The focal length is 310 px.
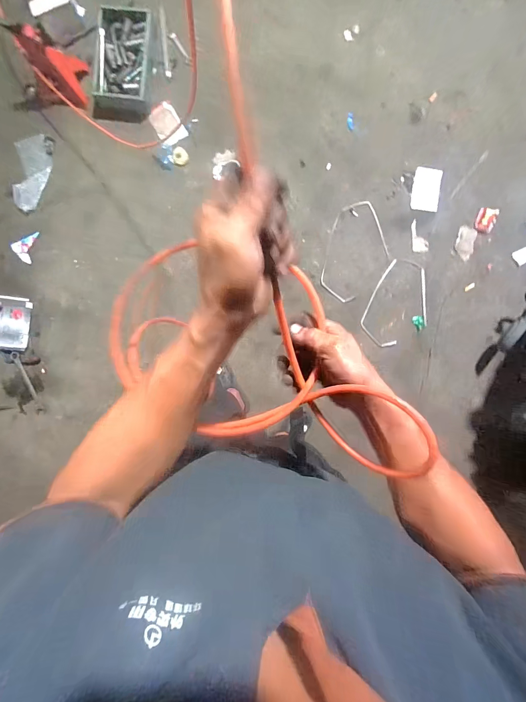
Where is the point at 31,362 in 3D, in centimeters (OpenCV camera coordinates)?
(-101.3, 5.2, 135.0)

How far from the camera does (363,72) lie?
1.250 m

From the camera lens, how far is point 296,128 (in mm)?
1471

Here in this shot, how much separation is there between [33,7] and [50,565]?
6.145ft

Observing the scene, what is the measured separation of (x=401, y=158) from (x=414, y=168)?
68 millimetres

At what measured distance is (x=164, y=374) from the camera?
0.852 feet

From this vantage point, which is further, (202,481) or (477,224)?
(477,224)

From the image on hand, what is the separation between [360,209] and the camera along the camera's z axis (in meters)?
1.308

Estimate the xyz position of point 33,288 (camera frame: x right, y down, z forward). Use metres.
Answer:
(-0.996, -0.270, 1.341)

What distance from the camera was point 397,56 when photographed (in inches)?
45.98

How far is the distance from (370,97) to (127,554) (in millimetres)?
1688

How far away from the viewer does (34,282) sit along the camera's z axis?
1352mm

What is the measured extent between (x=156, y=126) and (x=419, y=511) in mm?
1570

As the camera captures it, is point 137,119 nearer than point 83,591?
No

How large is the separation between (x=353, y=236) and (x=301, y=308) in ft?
1.213

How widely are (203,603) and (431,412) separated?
130.9 cm

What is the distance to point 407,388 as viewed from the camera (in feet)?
4.265

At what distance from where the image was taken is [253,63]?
137.5cm

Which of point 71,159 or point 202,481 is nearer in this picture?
point 202,481

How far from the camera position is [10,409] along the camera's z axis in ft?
4.564

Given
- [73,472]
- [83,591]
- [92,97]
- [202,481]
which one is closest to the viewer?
[83,591]

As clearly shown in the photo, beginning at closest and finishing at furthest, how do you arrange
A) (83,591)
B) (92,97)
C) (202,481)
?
(83,591)
(202,481)
(92,97)

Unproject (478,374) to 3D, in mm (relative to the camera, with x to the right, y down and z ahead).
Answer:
(920, 98, 1317)
